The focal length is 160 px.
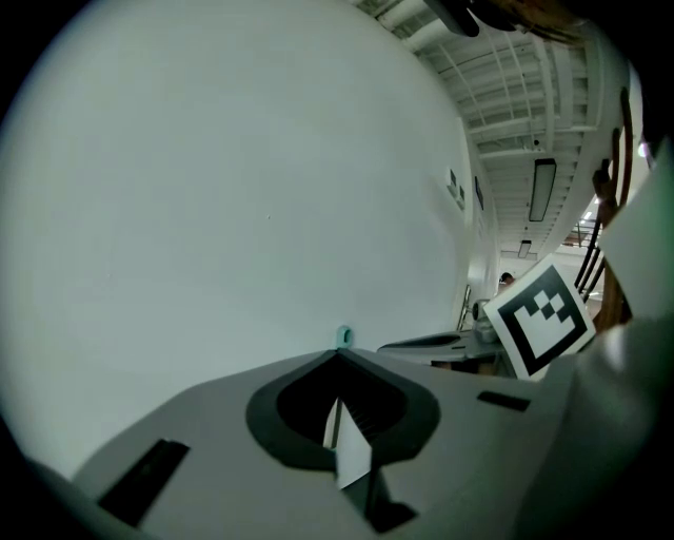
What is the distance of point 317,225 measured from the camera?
20.0cm

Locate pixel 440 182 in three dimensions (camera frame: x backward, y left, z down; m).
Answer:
(-0.415, -0.329, -0.275)

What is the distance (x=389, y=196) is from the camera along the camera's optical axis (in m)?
0.274

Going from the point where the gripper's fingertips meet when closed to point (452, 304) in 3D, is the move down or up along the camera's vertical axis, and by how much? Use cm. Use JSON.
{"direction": "down", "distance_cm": 9.4}

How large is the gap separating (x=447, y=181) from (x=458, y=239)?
9.32 inches

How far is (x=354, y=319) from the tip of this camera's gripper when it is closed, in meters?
0.146

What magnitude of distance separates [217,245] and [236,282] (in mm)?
43

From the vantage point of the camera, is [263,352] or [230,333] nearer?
[230,333]

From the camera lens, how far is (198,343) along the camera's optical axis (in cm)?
12.9

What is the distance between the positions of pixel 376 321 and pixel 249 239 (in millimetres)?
248

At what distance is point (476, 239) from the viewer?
2.514ft

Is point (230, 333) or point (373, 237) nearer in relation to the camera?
point (230, 333)

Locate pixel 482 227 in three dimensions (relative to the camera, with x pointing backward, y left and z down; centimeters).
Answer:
(-90.4, -107.2, -31.3)

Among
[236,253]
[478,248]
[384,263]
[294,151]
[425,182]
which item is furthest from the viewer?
[478,248]

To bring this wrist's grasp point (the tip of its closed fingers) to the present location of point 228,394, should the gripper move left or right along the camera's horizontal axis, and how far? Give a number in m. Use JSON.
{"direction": "left", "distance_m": 0.054}

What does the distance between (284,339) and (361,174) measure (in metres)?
0.268

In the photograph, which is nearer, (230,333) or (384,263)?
(230,333)

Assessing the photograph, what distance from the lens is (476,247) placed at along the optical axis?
30.42 inches

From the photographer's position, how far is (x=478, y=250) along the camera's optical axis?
0.832 meters

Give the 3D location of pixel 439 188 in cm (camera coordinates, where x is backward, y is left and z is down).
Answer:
(-41.1, -31.9, -25.3)

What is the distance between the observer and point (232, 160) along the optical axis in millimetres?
132

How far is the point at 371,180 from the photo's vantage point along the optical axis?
24.5 centimetres

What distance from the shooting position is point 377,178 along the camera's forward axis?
0.254 m

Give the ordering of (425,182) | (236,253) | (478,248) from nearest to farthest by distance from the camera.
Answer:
(236,253)
(425,182)
(478,248)

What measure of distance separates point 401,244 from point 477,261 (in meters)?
0.937

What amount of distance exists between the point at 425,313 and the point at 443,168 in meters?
0.490

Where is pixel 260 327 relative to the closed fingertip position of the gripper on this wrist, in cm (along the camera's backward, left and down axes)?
(-5.9, 9.7, 1.4)
